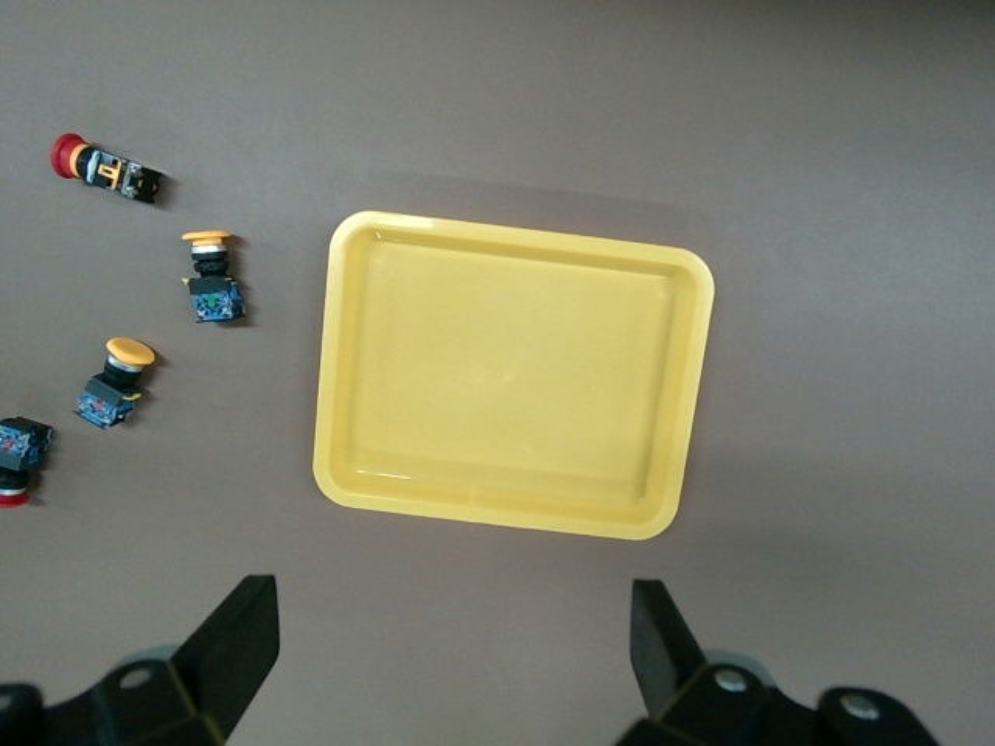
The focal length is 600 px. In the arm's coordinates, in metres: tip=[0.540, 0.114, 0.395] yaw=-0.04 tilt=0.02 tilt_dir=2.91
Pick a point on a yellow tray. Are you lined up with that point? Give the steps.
Yellow tray: pixel (513, 369)
Going straight down, the gripper lands at: (494, 391)
Gap right in the picture ≈ 0.018 m
Gap up in the picture ≈ 0.021 m
Picture right, in the arm's axes = (cos(yaw), sin(yaw)) = (cos(-0.04), sin(-0.04)) = (0.999, -0.040)
Picture up, in the arm's axes = (-sin(yaw), cos(yaw)) = (0.040, 0.999)
Move = gap right × picture right + gap up × picture up = 0.018 × (0.999, -0.040) + 0.021 × (0.040, 0.999) = (0.019, 0.020) m
Goal = tip + move = (0.540, 0.114) + (0.019, 0.020) = (0.559, 0.134) m
Length of the move = √(0.019² + 0.020²) = 0.028 m
Lined up (within 0.02 m)? 0.028 ≥ 0.02, so no
